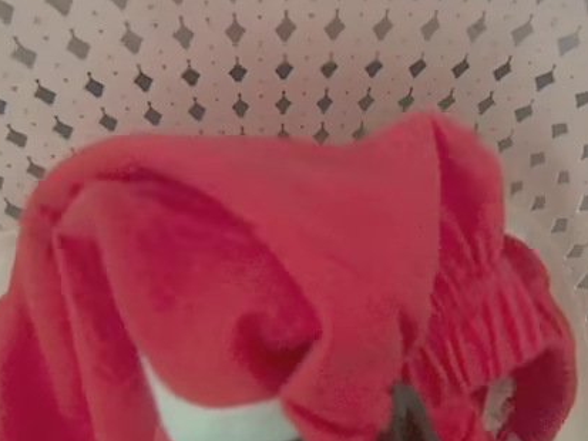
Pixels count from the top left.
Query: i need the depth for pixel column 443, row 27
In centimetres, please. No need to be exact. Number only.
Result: 20
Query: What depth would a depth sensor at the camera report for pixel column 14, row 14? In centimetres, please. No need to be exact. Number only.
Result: 20
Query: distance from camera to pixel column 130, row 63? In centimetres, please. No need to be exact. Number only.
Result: 22
